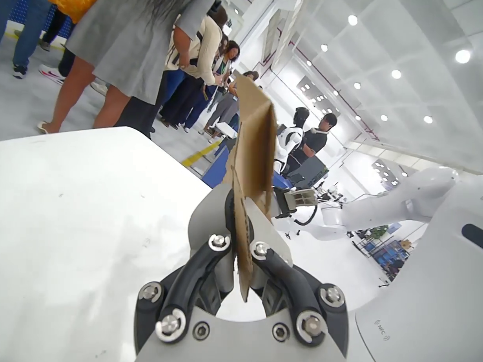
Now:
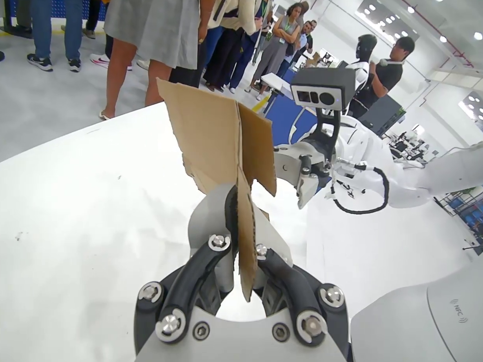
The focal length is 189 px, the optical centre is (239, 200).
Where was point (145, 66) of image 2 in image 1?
[100, 90]
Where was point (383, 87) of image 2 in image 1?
[311, 150]
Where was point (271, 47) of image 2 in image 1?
[225, 101]
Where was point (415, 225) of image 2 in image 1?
[339, 265]
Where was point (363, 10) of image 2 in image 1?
[300, 88]
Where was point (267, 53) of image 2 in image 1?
[222, 105]
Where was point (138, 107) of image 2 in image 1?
[86, 128]
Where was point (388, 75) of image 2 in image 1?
[316, 141]
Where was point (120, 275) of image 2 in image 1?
[53, 305]
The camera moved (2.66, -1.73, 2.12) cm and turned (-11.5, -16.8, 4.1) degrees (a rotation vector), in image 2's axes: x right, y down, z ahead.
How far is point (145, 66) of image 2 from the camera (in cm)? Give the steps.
Match in image 1: (100, 90)
Lens distortion: too large to triangulate
Depth ≈ 229.0 cm
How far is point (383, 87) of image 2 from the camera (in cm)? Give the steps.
Match in image 1: (311, 150)
Lens distortion: too large to triangulate
Depth ≈ 191.6 cm
